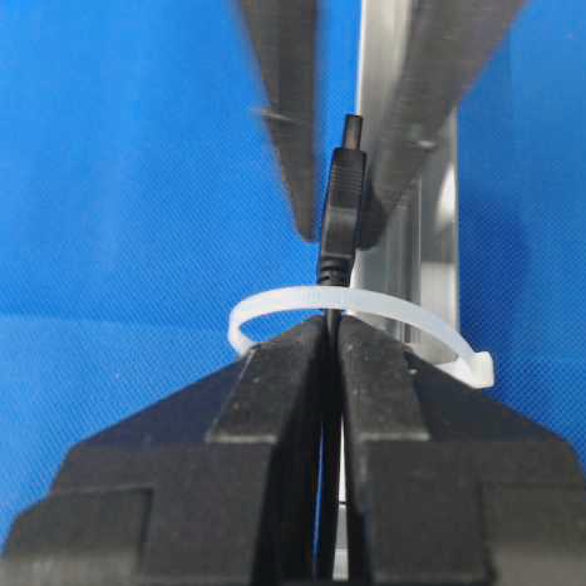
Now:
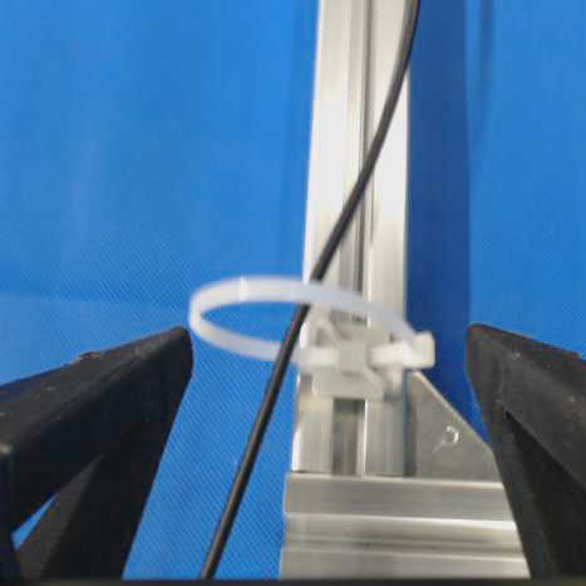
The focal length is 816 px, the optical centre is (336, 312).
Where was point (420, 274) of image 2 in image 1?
[472, 292]
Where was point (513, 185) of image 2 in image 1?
[570, 196]
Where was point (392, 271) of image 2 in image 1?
[443, 287]
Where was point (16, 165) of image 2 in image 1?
[44, 182]
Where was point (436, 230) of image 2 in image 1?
[487, 245]
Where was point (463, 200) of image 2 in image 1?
[516, 213]
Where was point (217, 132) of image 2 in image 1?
[253, 146]
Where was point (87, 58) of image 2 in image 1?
[118, 73]
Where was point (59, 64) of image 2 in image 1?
[89, 80]
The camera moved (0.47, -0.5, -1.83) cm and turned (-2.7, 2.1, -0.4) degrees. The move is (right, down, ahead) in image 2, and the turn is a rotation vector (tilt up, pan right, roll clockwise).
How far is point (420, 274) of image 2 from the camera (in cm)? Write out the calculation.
Match in image 1: (472, 292)
Lens distortion: small
Corrected for the turn = (472, 292) rotated by (2.7, -2.1, 0.4) degrees = (442, 255)
Parallax in x = 442 - 420 = 22 px
Pixels from centre = 442 - 336 = 106 px
Depth = (focal length * move right - pixels from centre * move ahead) / parallax = (816 * 0.47 - 106 * (-1.83)) / 22 = (383.52 - (-193.98)) / 22 = 577.5 / 22 = 26.2 cm
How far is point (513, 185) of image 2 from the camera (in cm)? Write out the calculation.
Match in image 1: (570, 196)
Lens distortion: small
Corrected for the turn = (570, 196) rotated by (2.7, -2.1, 0.4) degrees = (541, 159)
Parallax in x = 541 - 513 = 28 px
Pixels from centre = 541 - 336 = 205 px
Depth = (focal length * move right - pixels from centre * move ahead) / parallax = (816 * 0.47 - 205 * (-1.83)) / 28 = (383.52 - (-375.15)) / 28 = 758.67 / 28 = 27.1 cm
